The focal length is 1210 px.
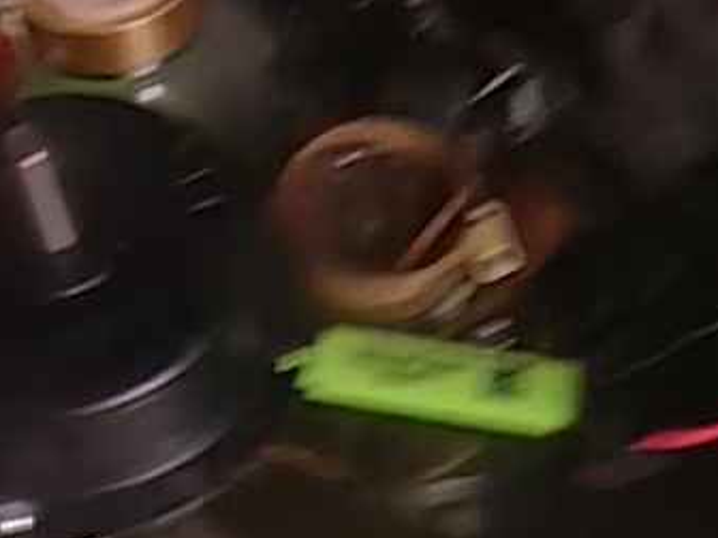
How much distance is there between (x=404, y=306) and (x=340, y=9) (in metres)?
0.13

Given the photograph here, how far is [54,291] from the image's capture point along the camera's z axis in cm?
25.6

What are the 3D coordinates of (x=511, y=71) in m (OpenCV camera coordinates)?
(0.048, -0.062, 0.381)

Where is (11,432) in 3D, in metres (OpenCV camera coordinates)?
(-0.075, 0.035, 0.256)

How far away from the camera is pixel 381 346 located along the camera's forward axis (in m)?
0.32

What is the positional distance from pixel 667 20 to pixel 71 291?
182mm

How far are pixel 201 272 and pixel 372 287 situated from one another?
7.2 centimetres

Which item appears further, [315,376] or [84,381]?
[315,376]

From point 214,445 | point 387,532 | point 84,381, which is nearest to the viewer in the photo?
point 84,381

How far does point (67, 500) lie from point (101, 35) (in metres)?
0.16

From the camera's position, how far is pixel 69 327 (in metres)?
0.25

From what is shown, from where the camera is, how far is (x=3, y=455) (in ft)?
0.85

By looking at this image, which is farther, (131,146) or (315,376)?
(315,376)

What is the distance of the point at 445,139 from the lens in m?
0.35

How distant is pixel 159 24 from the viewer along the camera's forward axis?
0.37 metres

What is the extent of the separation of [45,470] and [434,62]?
212mm

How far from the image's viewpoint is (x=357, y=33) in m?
0.41

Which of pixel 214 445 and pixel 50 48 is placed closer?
pixel 214 445

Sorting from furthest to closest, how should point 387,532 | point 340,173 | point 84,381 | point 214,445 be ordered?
point 387,532 > point 340,173 > point 214,445 > point 84,381

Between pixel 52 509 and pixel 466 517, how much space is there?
18.6 cm

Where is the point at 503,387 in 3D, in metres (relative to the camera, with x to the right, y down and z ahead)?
(0.037, 0.031, 0.315)

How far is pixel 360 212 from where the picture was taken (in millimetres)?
354

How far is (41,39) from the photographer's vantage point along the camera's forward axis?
367mm
